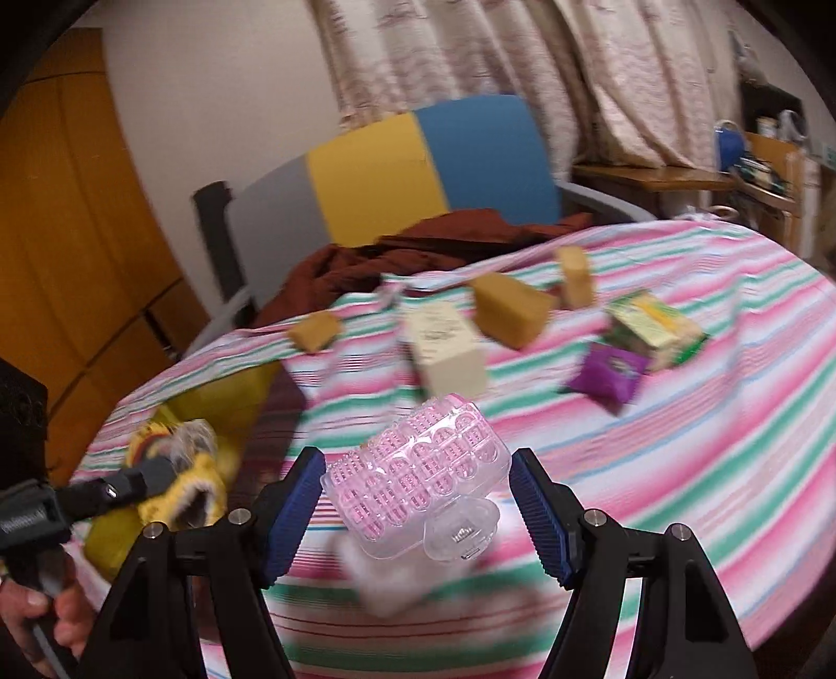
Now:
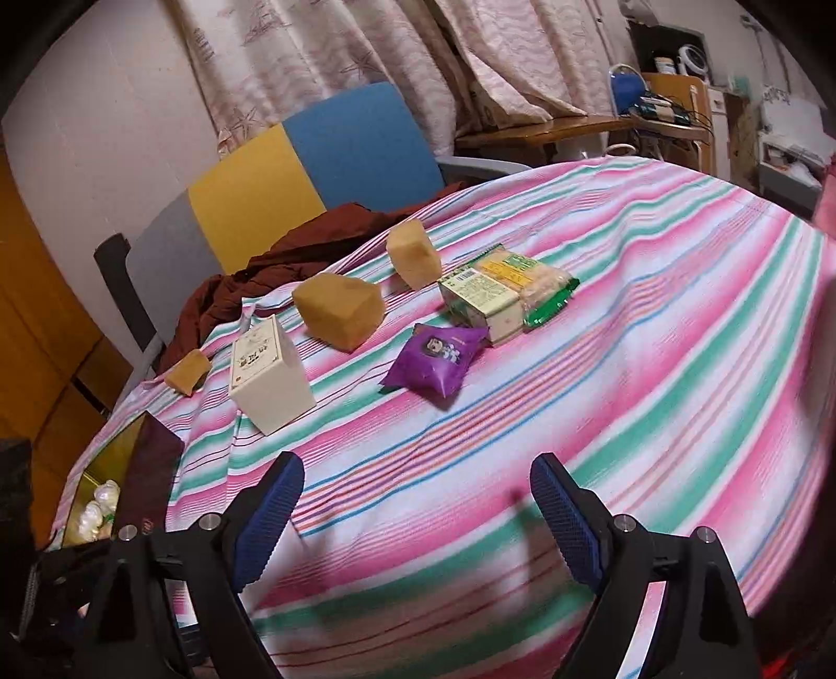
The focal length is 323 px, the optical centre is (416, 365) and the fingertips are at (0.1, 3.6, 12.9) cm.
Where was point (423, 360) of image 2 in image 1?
[609, 373]
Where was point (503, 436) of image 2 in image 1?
[660, 446]
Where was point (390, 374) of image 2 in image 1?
[577, 379]
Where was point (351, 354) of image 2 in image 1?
[520, 352]
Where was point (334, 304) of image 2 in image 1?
[517, 305]
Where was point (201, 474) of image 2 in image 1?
[344, 435]
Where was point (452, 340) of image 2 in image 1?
[629, 362]
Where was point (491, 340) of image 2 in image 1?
[647, 368]
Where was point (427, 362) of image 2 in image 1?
[611, 376]
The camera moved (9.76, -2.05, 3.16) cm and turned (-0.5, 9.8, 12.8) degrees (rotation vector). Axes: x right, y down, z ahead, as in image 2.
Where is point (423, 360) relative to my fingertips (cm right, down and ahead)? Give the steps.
In image 1: (609, 373)
Lens distortion: too large to triangulate
Depth by eye ≈ 19.6 cm
Right of the camera = (x - centre x) × depth / focal length = (423 - 416) × 19.6 / 323 = 0.4 cm
Down from the camera = (y - centre y) × depth / focal length = (360 - 365) × 19.6 / 323 = -0.3 cm
From the fingertips = (right, down, depth) - fingertips = (0.4, -0.3, 19.6) - (0.1, 3.6, 12.9) = (0.3, -3.9, 6.7) cm
Would the fingertips close on that exact spot? no
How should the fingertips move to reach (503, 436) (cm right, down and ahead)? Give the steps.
In image 1: (660, 446)
Lens distortion: too large to triangulate
Depth by eye ≈ 16.5 cm
Right of the camera ≈ 4.7 cm
Down from the camera ≈ 3.8 cm
From the fingertips = (right, down, depth) - fingertips = (4.7, 3.8, 16.5) - (0.1, 3.6, 12.9) = (4.6, 0.2, 3.6) cm
Would the fingertips close on that exact spot? no
